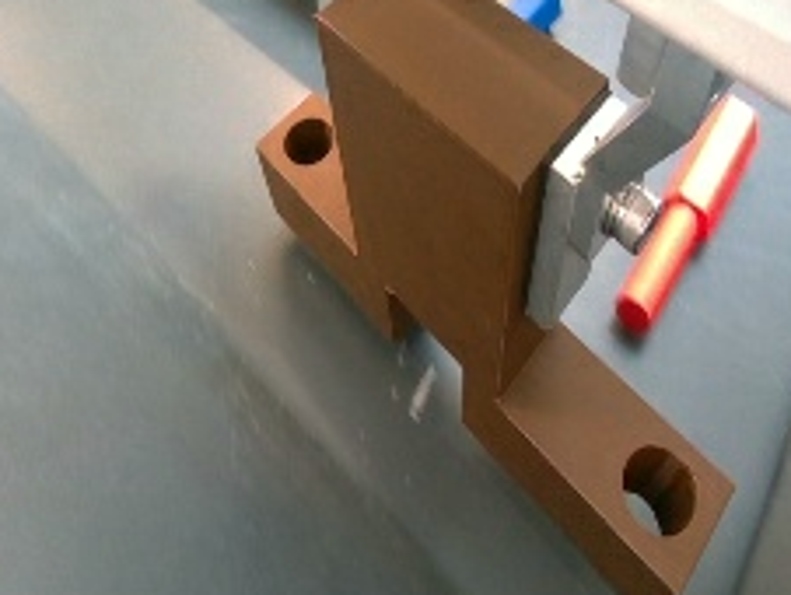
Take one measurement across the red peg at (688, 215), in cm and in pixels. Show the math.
Actual span ≈ 10.1 cm
Edges: (631, 330), (745, 101)
Span in the image = √((745 - 631)² + (330 - 101)²) = 256 px
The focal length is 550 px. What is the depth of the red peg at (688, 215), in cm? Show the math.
Depth = focal length · actual span / span in the image = 550 · 10.1 / 256 = 21.7 cm
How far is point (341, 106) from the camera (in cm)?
13.8
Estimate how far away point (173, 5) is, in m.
0.300
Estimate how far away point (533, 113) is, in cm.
10.9
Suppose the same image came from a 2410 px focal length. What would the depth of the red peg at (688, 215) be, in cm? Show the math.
Depth = focal length · actual span / span in the image = 2410 · 10.1 / 256 = 95.1 cm
